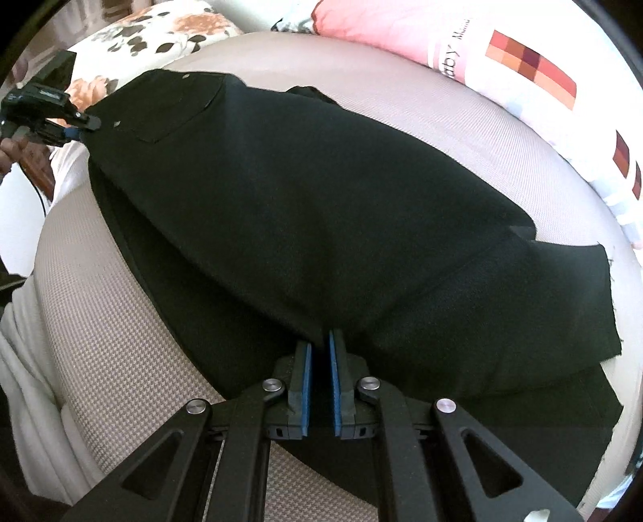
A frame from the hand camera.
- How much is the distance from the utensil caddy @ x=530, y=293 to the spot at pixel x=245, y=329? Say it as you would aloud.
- no utensil caddy in view
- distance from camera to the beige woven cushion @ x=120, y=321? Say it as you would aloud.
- thirteen centimetres
